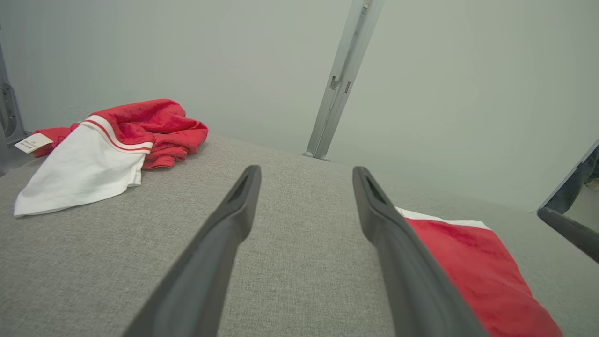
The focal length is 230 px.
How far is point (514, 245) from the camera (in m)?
0.380
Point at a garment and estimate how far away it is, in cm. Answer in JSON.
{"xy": [134, 137], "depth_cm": 29.5}
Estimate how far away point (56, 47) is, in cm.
63.0
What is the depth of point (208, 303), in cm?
5.7
